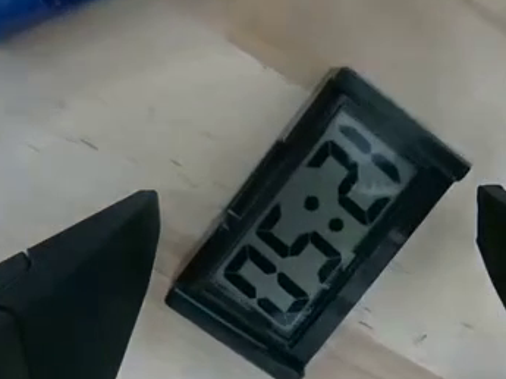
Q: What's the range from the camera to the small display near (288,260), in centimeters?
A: 10.4 centimetres
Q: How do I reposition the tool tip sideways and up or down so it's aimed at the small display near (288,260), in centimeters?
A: left: 0.9 centimetres; down: 0.7 centimetres
